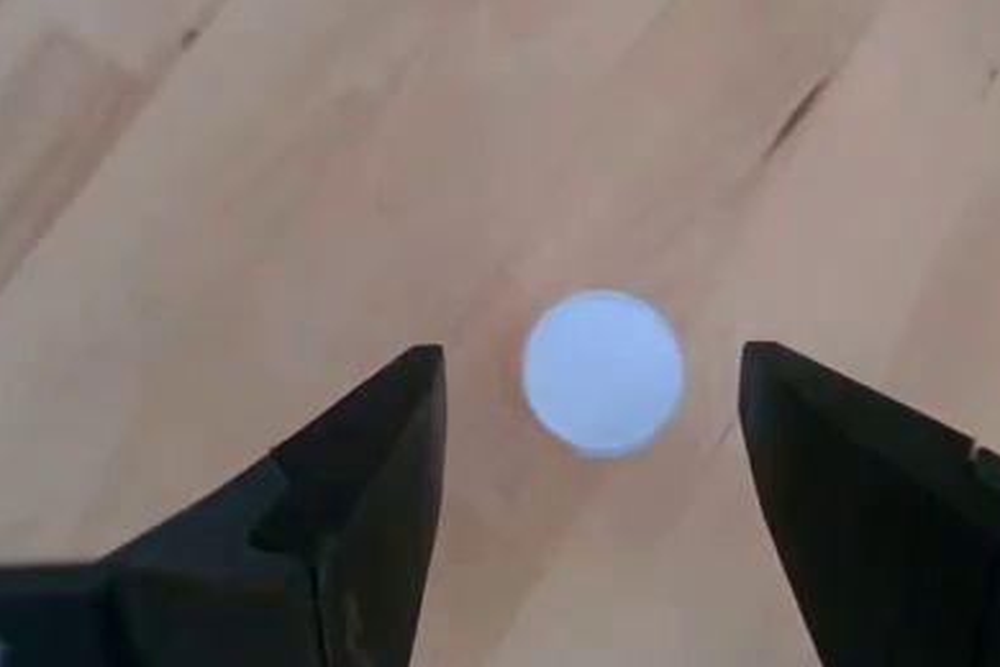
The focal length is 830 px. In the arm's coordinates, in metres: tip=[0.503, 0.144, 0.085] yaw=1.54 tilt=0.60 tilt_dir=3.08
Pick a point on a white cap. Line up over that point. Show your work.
White cap: at (601, 378)
Going straight down, the gripper lands at: (586, 395)
Gap right in the picture ≈ 0.002 m
Gap up in the picture ≈ 0.003 m
Picture right, in the arm's axes = (cos(yaw), sin(yaw)) = (cos(1.54), sin(1.54)) = (0.031, 1.000)
Picture up, in the arm's axes = (-sin(yaw), cos(yaw)) = (-1.000, 0.031)
Move = gap right × picture right + gap up × picture up = 0.002 × (0.031, 1.000) + 0.003 × (-1.000, 0.031) = (-0.003, 0.002) m
Goal = tip + move = (0.503, 0.144) + (-0.003, 0.002) = (0.500, 0.146) m
Length of the move = √((-0.003)² + 0.002²) = 0.004 m
Lined up before the move (within 0.02 m)? 0.004 < 0.02, so yes
